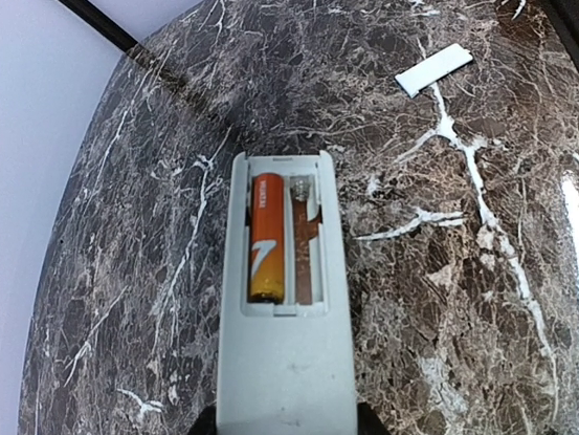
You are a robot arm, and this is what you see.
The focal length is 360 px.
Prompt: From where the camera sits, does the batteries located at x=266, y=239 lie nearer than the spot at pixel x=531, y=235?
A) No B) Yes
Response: B

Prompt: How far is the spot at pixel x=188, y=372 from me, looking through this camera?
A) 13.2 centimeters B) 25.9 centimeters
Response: B

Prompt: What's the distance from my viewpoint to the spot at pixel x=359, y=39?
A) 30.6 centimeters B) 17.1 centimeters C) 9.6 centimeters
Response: A

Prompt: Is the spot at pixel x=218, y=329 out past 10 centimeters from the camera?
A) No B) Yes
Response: B

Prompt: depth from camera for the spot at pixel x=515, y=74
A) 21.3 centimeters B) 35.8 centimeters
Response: A

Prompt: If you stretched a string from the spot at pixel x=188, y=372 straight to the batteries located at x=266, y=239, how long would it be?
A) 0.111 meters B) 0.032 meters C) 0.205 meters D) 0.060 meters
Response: C

